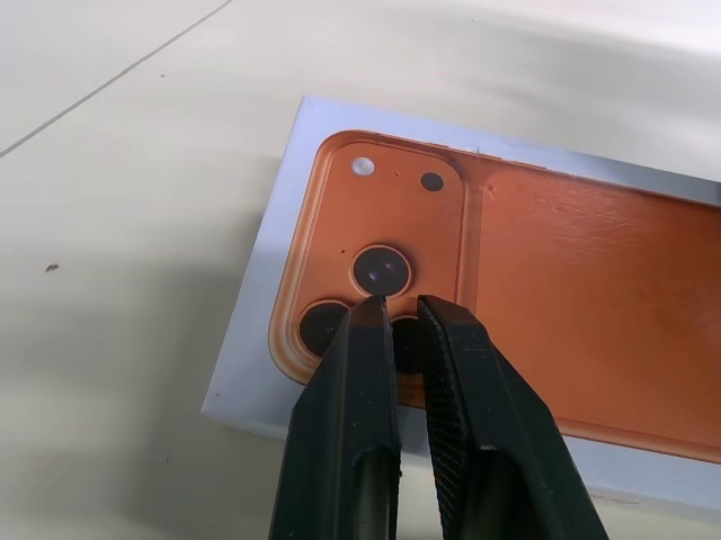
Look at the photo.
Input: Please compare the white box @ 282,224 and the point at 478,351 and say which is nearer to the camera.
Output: the point at 478,351
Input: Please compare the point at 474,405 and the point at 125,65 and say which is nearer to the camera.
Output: the point at 474,405
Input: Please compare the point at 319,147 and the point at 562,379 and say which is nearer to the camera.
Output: the point at 562,379
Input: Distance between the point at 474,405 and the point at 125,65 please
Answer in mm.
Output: ~218 millimetres
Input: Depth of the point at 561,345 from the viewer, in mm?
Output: ~105 millimetres
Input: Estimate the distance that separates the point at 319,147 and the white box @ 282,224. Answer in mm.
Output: ~27 millimetres
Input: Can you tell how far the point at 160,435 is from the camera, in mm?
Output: ~111 millimetres
